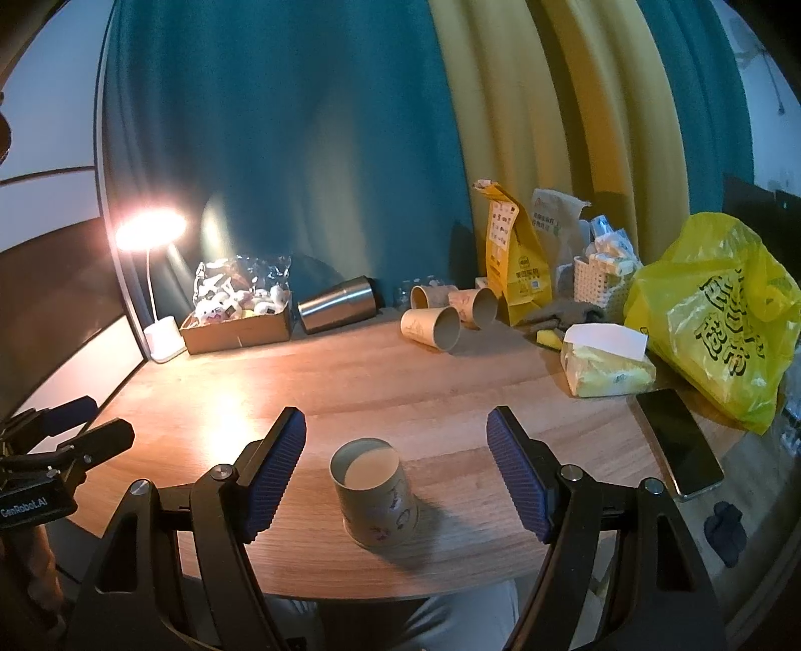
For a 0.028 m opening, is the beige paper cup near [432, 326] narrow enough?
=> No
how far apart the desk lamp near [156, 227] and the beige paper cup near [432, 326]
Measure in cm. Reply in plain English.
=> From the desk lamp near [156, 227] to the beige paper cup near [432, 326] it is 62.0 cm.
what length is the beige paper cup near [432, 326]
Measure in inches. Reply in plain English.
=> Measured end to end, the beige paper cup near [432, 326] is approximately 3.9 in.
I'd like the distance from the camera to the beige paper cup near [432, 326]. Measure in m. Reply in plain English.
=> Along the camera's viewing axis, the beige paper cup near [432, 326] is 0.470 m out.
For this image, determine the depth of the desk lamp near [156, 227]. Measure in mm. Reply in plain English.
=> The desk lamp near [156, 227] sits 499 mm from the camera.
